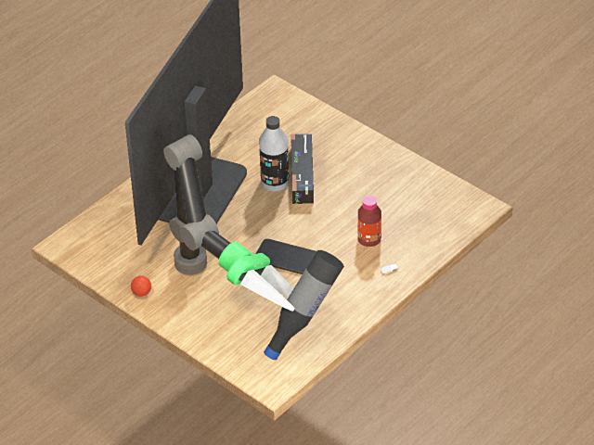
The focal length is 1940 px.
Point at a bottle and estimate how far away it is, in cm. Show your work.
Position in the image: (274, 156)
Edge pixels: (260, 153), (288, 153)
Size in pixels = 288 - 260 = 28 px
Actual size ≈ 6.0 cm
Distance = focal length × actual size / size in pixels = 1940 × 6.0 / 28 = 415.7 cm
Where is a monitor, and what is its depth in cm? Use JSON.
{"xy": [185, 110], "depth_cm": 401.0}
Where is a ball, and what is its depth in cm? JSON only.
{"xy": [140, 286], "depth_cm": 394.6}
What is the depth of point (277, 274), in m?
3.772
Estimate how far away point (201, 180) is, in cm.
413.2
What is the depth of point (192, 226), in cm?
376.5
